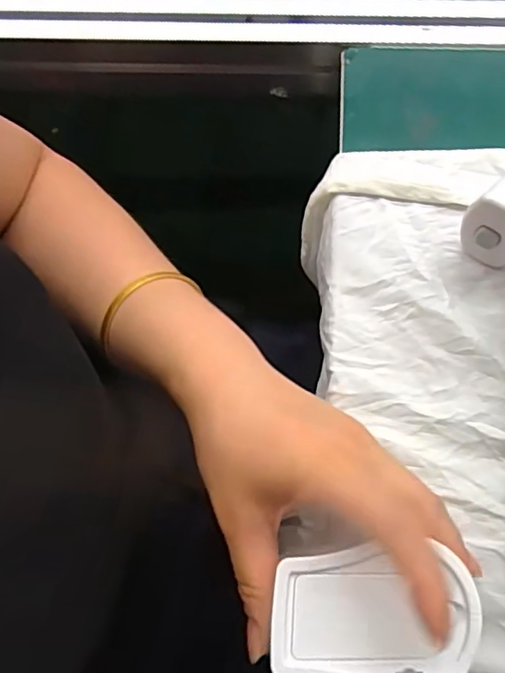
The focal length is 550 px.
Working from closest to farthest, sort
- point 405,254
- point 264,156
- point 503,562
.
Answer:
point 503,562 → point 405,254 → point 264,156

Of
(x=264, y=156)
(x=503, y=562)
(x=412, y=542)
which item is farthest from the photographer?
(x=264, y=156)

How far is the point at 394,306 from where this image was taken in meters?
0.330

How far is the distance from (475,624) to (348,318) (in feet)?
0.567

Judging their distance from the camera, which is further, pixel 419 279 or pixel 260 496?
pixel 419 279

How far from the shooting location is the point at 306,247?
43.0 centimetres

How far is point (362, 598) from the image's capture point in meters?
0.248

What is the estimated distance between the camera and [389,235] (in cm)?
33.8

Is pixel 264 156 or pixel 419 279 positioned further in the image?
pixel 264 156

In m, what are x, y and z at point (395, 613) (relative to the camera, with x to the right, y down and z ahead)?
(0.065, 0.120, 0.244)

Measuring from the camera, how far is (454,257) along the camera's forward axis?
0.332 meters

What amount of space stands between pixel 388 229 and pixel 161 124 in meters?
0.791

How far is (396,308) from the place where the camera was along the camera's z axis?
32.9 centimetres

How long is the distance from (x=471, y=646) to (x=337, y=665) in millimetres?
58

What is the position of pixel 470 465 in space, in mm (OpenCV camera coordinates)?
(129, 74, 309)

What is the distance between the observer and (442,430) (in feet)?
1.027

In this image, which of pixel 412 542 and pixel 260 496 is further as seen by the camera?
pixel 260 496

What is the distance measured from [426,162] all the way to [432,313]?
0.343 ft

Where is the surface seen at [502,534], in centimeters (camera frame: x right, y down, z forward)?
(14.2, 11.0, 29.8)

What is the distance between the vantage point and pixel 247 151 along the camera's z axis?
102.8cm

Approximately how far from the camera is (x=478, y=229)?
29.4 cm

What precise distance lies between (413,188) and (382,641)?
254mm

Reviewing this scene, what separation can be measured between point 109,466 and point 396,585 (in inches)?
5.34
